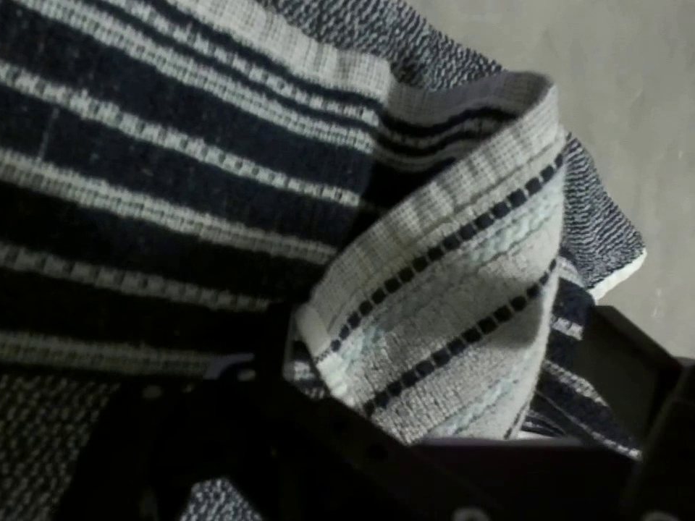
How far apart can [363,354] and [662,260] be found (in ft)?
1.04

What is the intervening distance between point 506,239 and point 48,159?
12.1 centimetres

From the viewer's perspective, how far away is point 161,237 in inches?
5.42

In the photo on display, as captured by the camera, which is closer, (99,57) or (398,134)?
(99,57)

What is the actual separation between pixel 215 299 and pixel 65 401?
0.04 metres

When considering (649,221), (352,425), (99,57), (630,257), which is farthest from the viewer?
(649,221)

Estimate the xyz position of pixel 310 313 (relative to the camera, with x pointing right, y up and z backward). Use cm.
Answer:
(-1.1, -1.6, -15.7)

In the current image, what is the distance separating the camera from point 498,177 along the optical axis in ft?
0.51

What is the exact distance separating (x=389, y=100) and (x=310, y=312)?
8.0cm

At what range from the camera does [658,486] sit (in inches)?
2.94

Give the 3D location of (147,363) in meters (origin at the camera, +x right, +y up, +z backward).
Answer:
(-0.052, -0.027, -0.137)

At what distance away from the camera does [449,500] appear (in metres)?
0.07

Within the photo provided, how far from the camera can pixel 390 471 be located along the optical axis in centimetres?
7.9

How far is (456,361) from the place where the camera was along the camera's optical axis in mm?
164

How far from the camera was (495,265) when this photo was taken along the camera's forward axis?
157 millimetres

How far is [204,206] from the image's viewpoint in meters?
0.14

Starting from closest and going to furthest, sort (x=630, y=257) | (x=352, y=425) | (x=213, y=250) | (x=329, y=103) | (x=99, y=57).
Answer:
(x=352, y=425)
(x=99, y=57)
(x=213, y=250)
(x=329, y=103)
(x=630, y=257)

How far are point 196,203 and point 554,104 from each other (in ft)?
0.35

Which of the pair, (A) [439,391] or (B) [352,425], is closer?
(B) [352,425]

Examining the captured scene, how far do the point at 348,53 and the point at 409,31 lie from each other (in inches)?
1.28

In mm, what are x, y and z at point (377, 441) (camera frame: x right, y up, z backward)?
(5, -30, -87)

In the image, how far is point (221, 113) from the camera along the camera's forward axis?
14.5 cm

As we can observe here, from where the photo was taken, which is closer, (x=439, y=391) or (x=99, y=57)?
(x=99, y=57)
